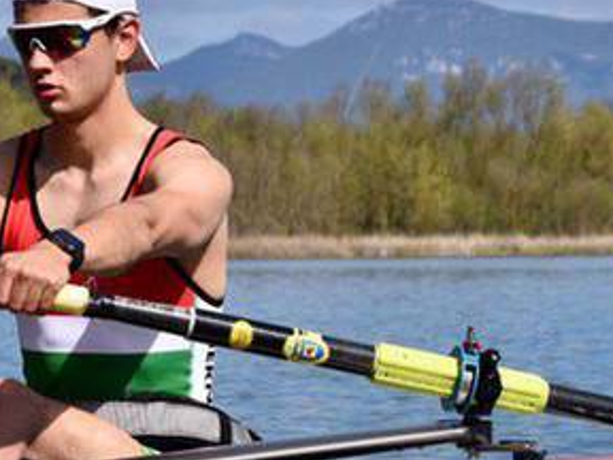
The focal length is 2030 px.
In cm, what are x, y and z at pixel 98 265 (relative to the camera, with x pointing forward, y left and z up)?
(577, 59, -10)

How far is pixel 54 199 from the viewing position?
651cm

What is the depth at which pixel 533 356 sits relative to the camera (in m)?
27.2

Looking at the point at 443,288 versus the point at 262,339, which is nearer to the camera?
the point at 262,339

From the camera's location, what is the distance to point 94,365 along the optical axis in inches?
258

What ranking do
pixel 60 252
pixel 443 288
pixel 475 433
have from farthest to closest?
pixel 443 288
pixel 475 433
pixel 60 252

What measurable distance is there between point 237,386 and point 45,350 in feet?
50.8

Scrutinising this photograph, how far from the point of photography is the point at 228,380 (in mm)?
22873

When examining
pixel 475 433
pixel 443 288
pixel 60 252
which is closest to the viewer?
pixel 60 252

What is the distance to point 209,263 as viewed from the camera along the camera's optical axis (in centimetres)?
653

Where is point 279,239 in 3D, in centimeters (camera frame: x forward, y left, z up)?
(7734, 101, -37)

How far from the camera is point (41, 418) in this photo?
20.9 feet

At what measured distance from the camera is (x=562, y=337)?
1234 inches

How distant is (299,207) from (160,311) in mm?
73892

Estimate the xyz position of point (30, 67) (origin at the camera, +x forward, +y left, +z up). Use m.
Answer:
(6.37, 0.86, 0.51)

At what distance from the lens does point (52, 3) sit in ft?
20.7

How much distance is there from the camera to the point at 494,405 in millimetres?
6970

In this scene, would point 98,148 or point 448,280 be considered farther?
point 448,280

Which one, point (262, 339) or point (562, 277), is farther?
point (562, 277)

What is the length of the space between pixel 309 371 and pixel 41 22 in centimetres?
1784

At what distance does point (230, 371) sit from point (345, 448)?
1747 cm

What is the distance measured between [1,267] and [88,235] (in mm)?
299

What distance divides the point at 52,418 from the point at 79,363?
0.26 m
